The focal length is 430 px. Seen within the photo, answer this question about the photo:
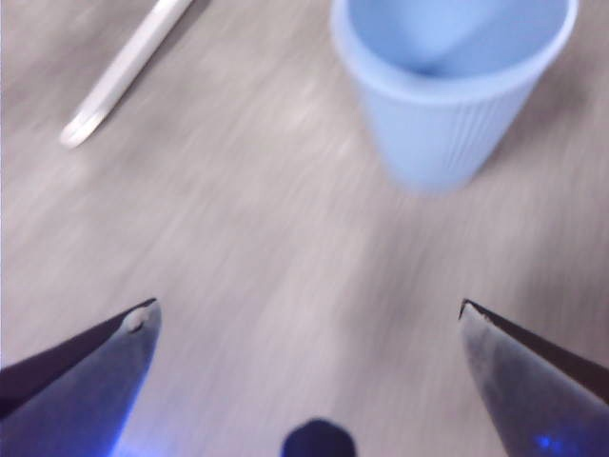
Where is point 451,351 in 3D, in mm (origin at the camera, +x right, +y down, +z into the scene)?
(69, 62, 212)

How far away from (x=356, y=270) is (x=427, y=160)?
0.07 metres

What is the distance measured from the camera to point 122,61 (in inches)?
12.45

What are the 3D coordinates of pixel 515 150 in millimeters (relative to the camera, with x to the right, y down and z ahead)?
(114, -43, 242)

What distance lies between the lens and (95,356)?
7.6 centimetres

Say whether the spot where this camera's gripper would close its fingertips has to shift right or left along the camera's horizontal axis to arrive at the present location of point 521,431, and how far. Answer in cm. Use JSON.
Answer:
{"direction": "right", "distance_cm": 2.6}

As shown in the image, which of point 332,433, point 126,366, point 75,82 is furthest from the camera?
point 75,82

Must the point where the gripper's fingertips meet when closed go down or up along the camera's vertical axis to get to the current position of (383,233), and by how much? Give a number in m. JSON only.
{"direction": "up", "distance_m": 0.022}

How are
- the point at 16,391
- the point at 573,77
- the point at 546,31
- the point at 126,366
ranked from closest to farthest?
the point at 16,391, the point at 126,366, the point at 546,31, the point at 573,77

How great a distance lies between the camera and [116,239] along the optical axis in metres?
0.27

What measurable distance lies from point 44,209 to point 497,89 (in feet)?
0.94

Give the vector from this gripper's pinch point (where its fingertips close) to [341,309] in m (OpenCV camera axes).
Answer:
(0.016, 0.019, 0.096)

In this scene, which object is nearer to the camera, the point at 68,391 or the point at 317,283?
the point at 68,391

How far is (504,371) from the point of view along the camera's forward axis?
3.34 inches

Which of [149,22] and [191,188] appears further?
[149,22]

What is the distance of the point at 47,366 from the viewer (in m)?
0.07

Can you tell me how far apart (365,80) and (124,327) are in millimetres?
112

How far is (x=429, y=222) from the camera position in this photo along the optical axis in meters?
0.24

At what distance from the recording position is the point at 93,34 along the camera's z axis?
13.49 inches

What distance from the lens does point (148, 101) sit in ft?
1.01

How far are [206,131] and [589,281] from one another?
0.783 ft

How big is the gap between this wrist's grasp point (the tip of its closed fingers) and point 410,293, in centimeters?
10.6

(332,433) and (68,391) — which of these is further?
(332,433)

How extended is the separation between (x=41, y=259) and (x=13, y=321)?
0.04 m

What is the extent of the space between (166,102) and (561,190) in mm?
256

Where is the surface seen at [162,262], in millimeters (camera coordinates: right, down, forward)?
(-91, 21, 260)

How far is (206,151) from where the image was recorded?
282mm
